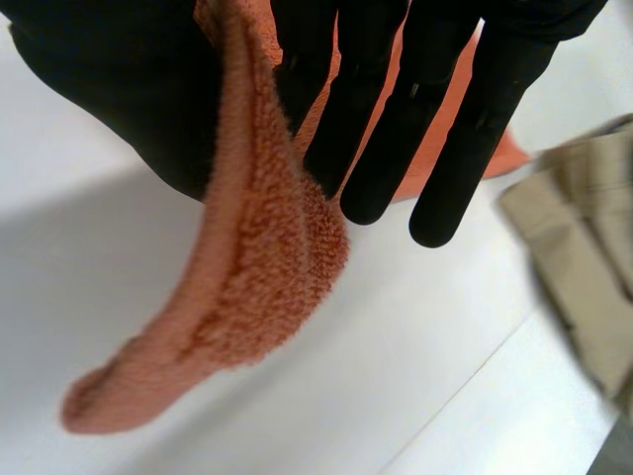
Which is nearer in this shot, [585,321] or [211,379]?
[211,379]

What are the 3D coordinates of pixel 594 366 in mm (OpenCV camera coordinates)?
(216, 102, 296)

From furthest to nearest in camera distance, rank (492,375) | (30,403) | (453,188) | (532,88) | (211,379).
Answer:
(532,88) > (492,375) > (211,379) > (30,403) > (453,188)

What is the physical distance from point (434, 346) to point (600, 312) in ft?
0.448

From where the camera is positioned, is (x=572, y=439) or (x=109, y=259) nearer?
(x=109, y=259)

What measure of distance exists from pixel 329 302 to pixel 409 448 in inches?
3.88

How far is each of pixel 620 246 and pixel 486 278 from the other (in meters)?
0.095

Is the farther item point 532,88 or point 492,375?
point 532,88

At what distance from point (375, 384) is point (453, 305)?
8.1cm

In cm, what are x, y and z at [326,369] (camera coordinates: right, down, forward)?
(0.7, 7.3, 21.0)

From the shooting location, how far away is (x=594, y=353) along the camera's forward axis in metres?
0.292

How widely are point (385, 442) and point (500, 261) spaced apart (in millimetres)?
159

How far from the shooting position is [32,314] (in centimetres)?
15.5

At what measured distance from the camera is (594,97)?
427mm

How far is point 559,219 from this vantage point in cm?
28.6

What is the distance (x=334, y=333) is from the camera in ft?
0.711

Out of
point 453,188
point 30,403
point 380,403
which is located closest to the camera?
point 453,188

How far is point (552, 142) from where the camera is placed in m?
0.363

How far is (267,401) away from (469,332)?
149 millimetres

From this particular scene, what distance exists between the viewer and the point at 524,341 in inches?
11.36

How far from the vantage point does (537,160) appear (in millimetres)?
344

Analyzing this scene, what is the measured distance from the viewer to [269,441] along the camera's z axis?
0.189m

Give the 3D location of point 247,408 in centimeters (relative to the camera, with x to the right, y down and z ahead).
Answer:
(-3.2, 8.4, 18.7)
